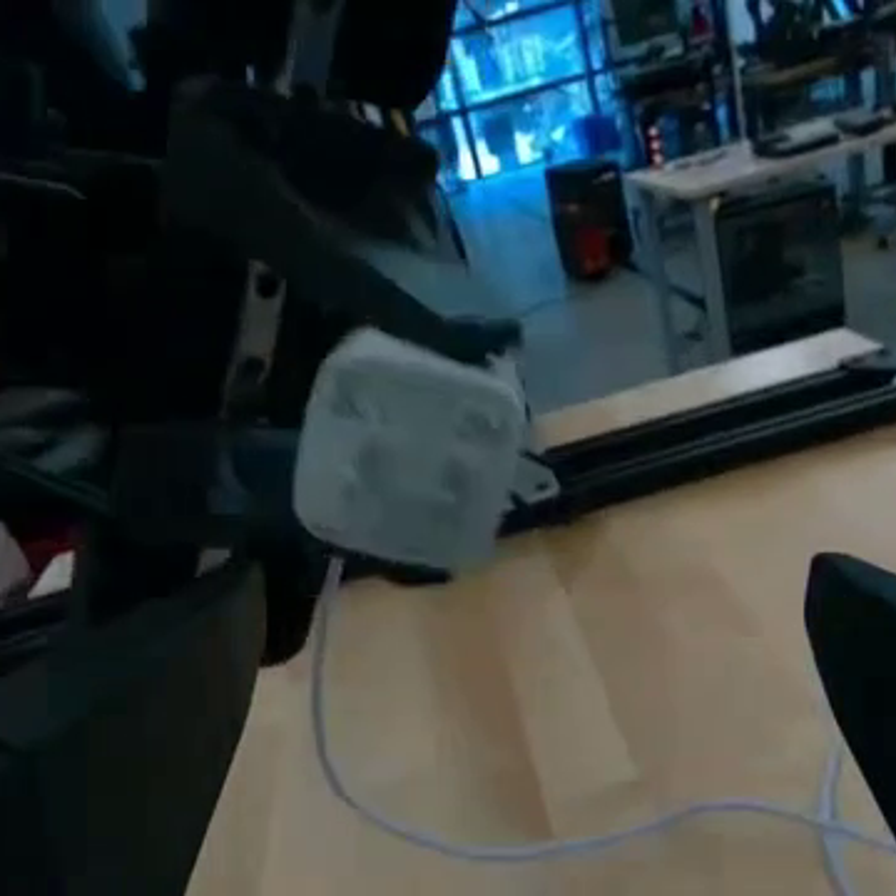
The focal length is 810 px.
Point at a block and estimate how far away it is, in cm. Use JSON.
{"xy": [409, 449], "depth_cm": 12.3}
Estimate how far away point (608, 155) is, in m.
4.351
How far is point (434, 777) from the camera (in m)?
0.377
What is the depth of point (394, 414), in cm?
12.2
